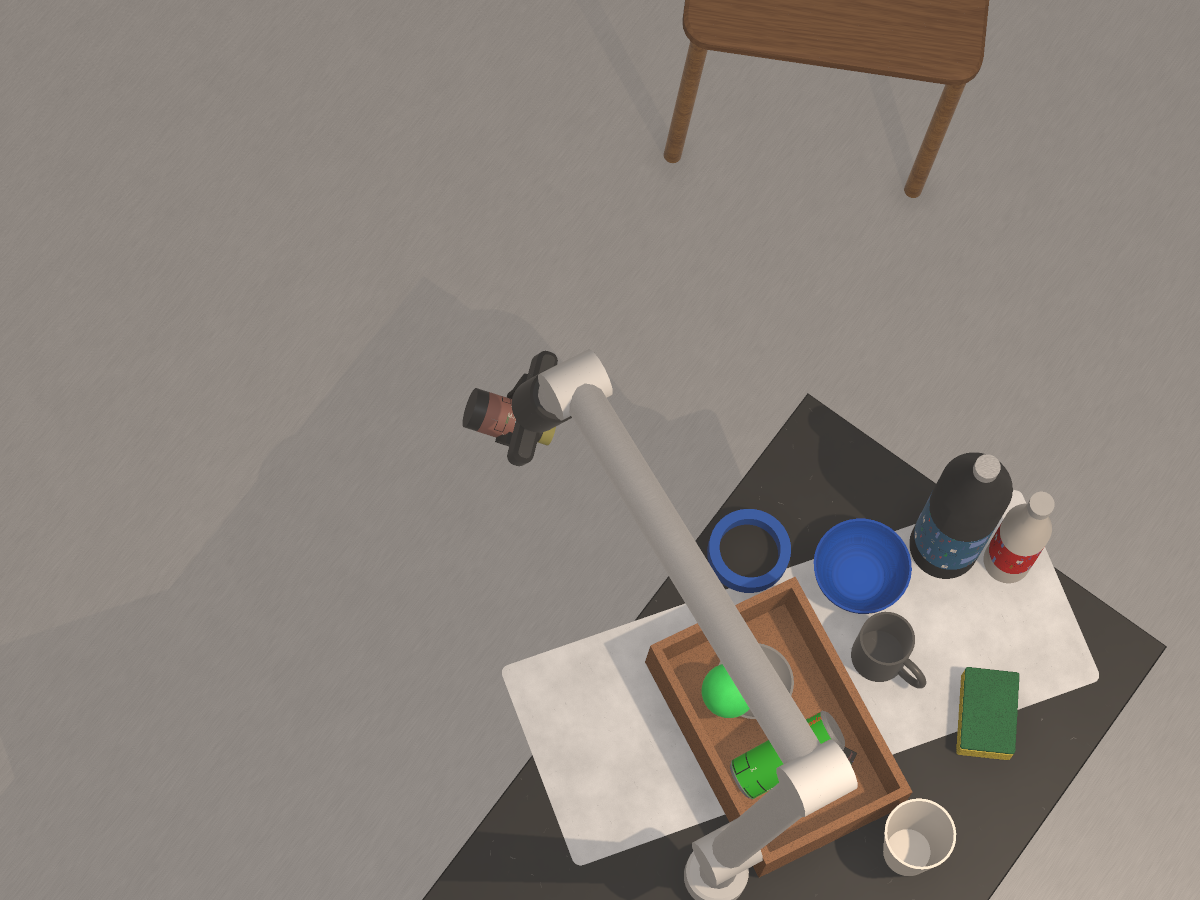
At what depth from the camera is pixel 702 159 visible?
5.845 meters

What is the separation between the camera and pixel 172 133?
579.0 centimetres

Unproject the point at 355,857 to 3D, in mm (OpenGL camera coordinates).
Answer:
(-355, -592, -5449)

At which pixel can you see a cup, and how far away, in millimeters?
[918,837], 4549 millimeters

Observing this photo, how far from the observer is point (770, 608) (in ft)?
15.140

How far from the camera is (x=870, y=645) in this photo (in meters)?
4.622

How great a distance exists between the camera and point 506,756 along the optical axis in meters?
5.514

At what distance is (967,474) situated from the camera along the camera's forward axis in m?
4.410

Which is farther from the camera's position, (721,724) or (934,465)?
(934,465)

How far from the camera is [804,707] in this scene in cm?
459.1

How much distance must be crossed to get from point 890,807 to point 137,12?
2.040 metres

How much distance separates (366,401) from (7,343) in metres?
0.548

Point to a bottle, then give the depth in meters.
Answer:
[1020,539], 4.523 meters

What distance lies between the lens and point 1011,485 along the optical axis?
14.620 feet

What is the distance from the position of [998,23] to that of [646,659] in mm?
1763

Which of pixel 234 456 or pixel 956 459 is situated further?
pixel 234 456

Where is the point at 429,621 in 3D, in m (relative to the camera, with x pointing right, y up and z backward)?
(-0.253, -0.255, -5.571)

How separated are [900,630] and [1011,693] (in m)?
0.155
